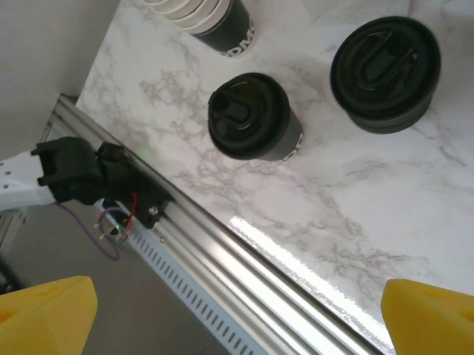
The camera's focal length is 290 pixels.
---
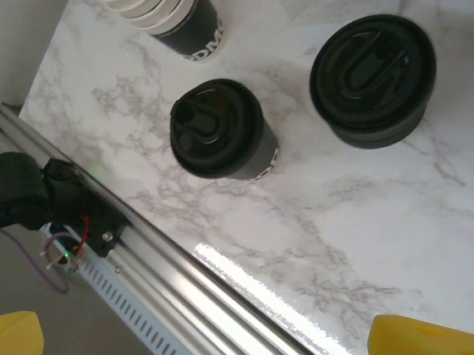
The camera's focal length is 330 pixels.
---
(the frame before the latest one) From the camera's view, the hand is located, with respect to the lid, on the left.
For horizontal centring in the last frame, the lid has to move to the left.
